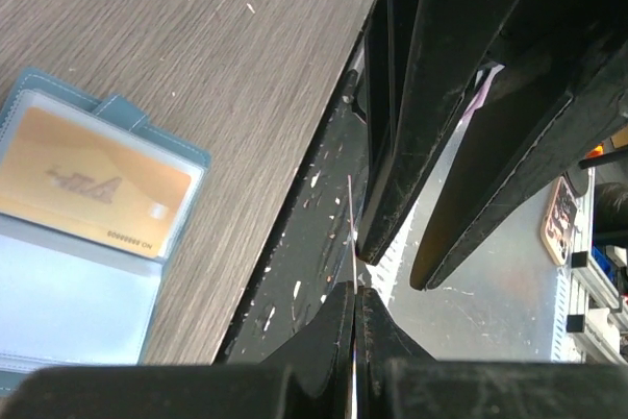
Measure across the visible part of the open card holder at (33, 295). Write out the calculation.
Actual size ≈ 15.7 cm
Opposite edges: (5, 393), (111, 96)
Size in the image = √((111 − 5)² + (393 − 96)²) = 315 px
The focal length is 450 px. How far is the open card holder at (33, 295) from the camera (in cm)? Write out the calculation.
Depth = focal length × actual size ÷ size in the image = 450 × 15.7 ÷ 315 = 22.4 cm
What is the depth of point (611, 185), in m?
3.393
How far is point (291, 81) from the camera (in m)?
0.378
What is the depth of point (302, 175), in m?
0.374
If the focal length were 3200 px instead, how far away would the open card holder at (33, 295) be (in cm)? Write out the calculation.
Depth = focal length × actual size ÷ size in the image = 3200 × 15.7 ÷ 315 = 159.5 cm
